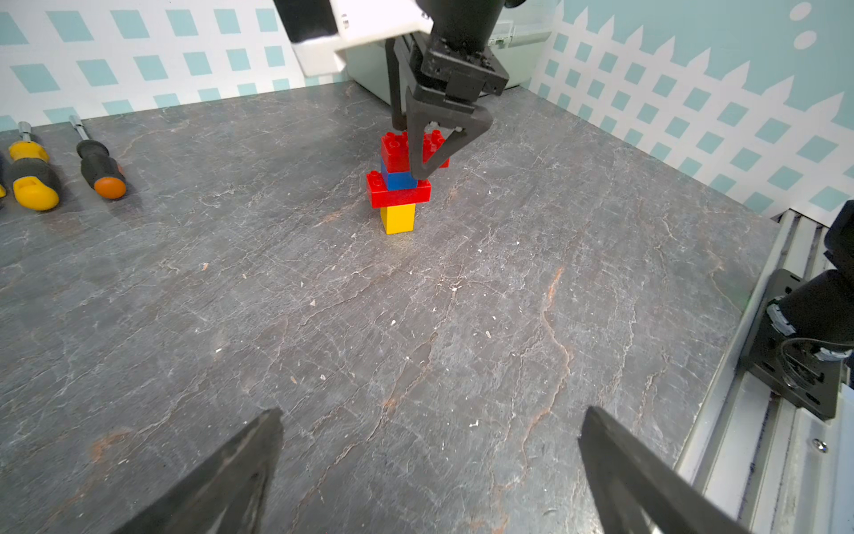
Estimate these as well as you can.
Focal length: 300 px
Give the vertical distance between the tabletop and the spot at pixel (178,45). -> 70 millimeters
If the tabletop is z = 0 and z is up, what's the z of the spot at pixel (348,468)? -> 0 millimeters
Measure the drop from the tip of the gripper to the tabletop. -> 135 millimeters
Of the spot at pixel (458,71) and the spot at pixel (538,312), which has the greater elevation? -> the spot at pixel (458,71)
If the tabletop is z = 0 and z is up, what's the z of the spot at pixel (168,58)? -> 55 millimeters
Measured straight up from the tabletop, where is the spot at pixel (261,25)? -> 87 millimeters
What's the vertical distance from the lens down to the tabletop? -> 239 millimeters
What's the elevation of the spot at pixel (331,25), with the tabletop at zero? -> 191 millimeters
